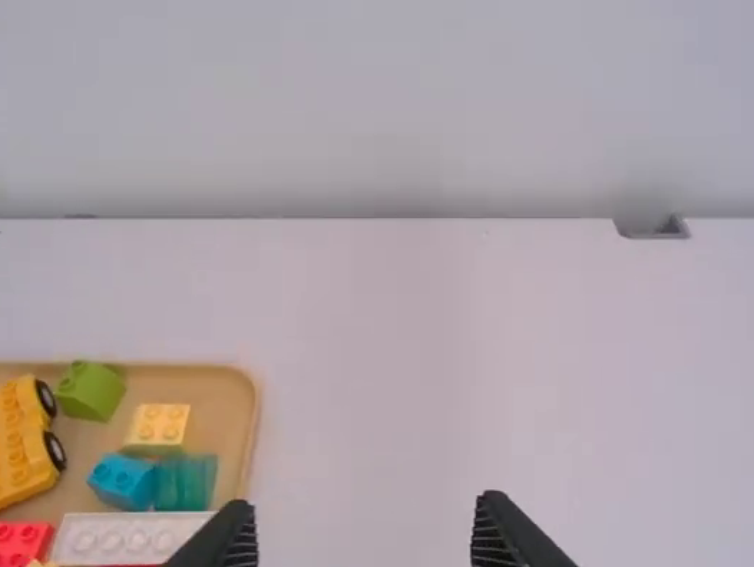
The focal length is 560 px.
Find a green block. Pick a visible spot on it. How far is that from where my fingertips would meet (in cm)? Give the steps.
Where the fingertips would meet: at (366, 526), depth ≈ 9.5 cm
Green block: at (89, 389), depth ≈ 39.3 cm
Ahead = object depth - fingertip depth = 39.3 - 9.5 = 29.8 cm
Right of the fingertips ≈ -19.4 cm
Down from the fingertips ≈ 1.3 cm
Distance = sqrt(ahead^2 + right^2 + down^2) = sqrt(29.8^2 + (-19.4)^2 + 1.3^2) = 35.6 cm
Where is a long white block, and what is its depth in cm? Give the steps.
Location: (131, 541)
Opposite edges: (131, 512), (132, 565)
Span in pixels = sqrt((132 - 131)^2 + (565 - 512)^2) = 53 px
Physical span ≈ 3.1 cm
Distance from the camera = focal length * physical span / span in pixels = 560 * 3.1 / 53 = 32.8 cm
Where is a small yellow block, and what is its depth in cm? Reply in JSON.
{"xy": [156, 428], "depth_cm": 37.2}
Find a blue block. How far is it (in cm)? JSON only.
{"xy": [121, 481], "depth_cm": 33.8}
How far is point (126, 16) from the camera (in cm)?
44.4
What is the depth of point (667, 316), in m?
0.459
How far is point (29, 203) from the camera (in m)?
0.582
